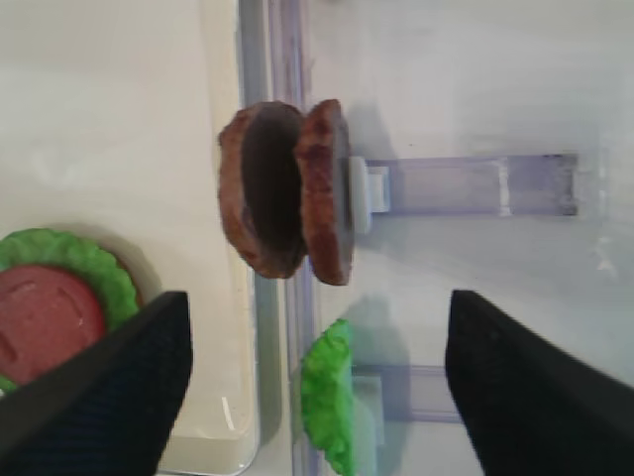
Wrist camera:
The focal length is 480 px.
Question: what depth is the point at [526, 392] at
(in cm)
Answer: Roughly 8.1 cm.

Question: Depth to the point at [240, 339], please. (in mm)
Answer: Roughly 310 mm.

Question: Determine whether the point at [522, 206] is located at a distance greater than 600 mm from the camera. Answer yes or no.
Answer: No.

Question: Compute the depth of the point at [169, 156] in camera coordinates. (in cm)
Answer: Roughly 30.3 cm.

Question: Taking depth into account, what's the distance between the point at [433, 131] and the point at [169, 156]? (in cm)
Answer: Roughly 16.1 cm.

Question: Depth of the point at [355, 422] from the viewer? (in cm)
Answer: Roughly 26.3 cm.

